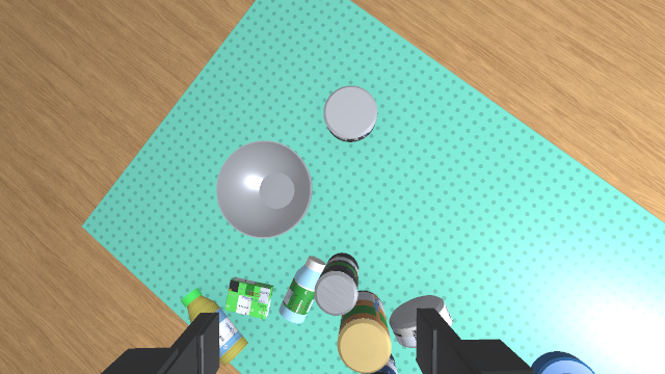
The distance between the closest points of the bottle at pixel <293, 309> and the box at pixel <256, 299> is 2.1 centimeters.
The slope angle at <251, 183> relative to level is 45°.
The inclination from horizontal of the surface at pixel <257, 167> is 48°.
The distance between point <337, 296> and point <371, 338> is 6.7 centimeters.
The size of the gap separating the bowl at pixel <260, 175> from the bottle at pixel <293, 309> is 5.8 centimeters.
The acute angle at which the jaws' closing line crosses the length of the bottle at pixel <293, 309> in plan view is 64°.
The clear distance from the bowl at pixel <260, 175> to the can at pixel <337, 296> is 7.2 centimeters.
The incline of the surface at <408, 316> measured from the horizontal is 90°.
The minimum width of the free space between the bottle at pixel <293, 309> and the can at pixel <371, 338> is 4.6 centimeters.
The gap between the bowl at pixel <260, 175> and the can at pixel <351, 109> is 6.8 centimeters.
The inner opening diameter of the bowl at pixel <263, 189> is 13.9 centimeters.
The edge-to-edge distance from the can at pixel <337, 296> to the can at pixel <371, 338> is 1.5 centimeters.
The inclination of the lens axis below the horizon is 84°.
